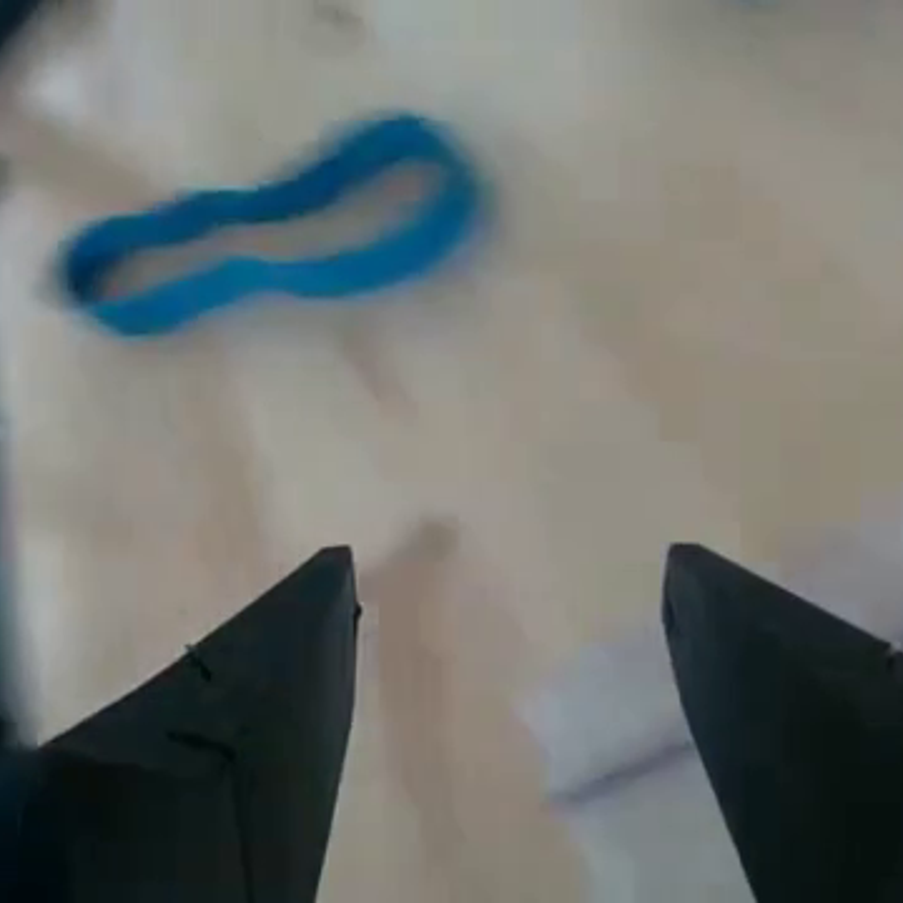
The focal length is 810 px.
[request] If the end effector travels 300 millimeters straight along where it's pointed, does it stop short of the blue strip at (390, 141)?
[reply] No
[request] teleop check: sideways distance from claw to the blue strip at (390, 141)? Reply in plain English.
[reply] The off-center distance of the blue strip at (390, 141) from the gripper centerline is 28 millimeters left.
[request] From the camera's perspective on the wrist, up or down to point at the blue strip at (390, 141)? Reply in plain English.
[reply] To line up on the blue strip at (390, 141), the camera view shows the gripper should go up.
